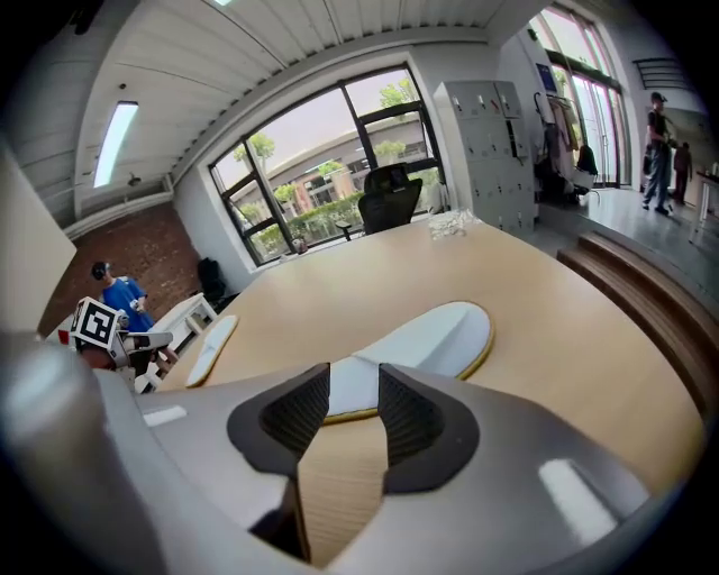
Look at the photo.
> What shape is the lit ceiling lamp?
The lit ceiling lamp is a long, thin rectangle.
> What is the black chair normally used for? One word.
Sitting
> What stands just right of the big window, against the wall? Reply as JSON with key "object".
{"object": "lockers"}
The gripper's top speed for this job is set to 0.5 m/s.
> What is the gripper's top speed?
The gripper's top speed is 0.5 m/s.
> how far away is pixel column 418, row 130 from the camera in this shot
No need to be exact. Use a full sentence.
The camera sees pixel column 418, row 130 at a depth of 6 feet.
